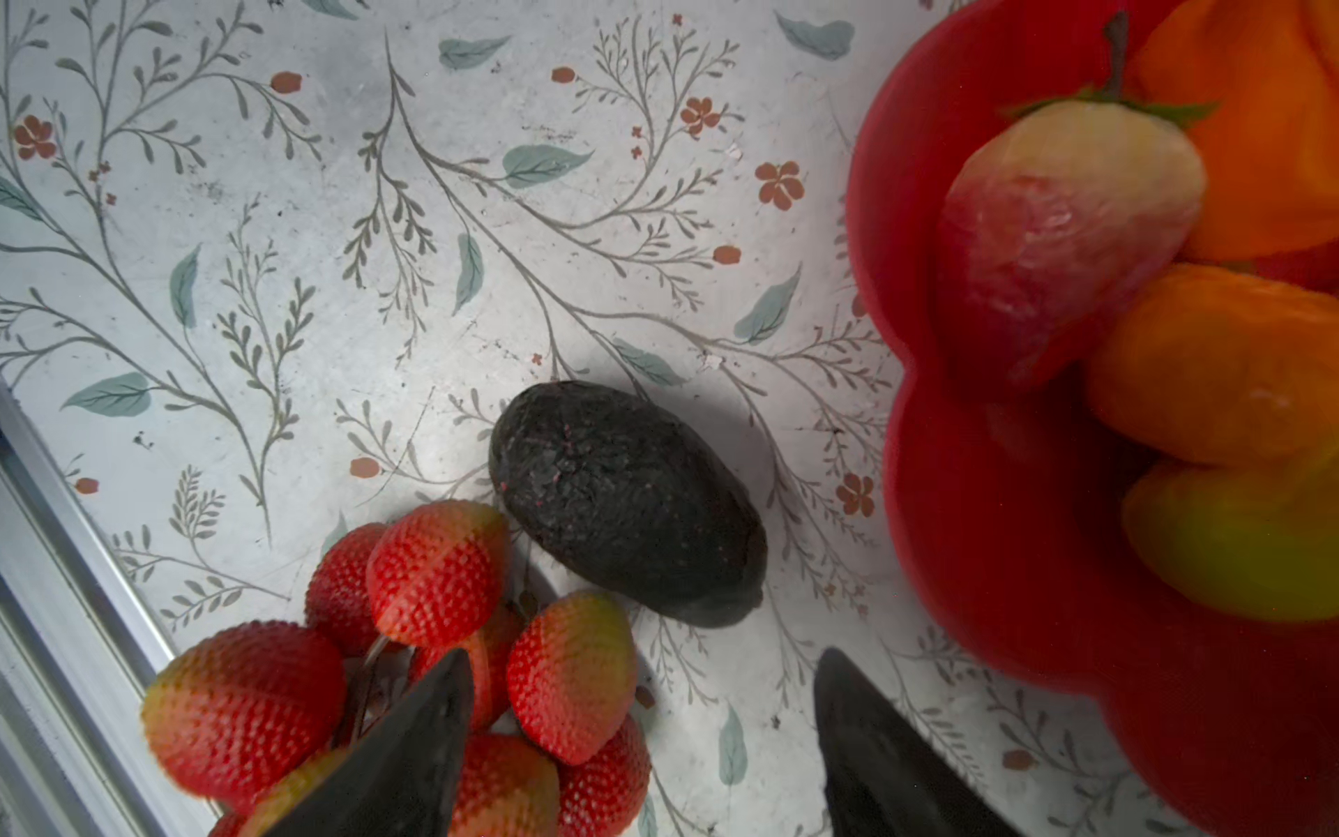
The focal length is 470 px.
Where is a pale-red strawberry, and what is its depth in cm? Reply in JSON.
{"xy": [574, 655], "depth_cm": 12.2}
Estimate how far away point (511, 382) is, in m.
0.167
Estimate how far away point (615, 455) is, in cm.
11.8
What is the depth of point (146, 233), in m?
0.171
